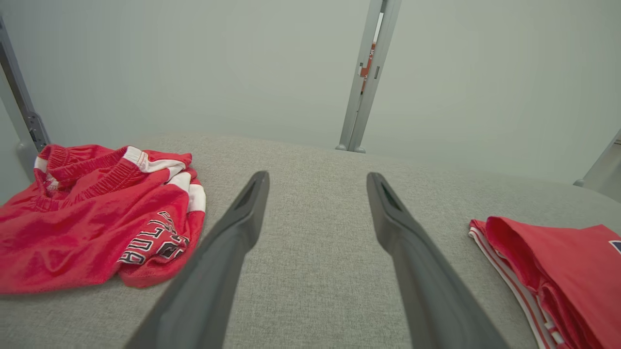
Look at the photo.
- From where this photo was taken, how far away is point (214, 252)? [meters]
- Approx. 0.067 m.
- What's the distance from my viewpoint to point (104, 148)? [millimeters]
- Approx. 321 mm.
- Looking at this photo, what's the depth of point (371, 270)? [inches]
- Approx. 9.0 in.
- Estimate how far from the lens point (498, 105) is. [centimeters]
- Approx. 73.2 cm.
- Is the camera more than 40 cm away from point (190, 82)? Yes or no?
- Yes.
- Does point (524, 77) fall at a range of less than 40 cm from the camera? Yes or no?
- No.
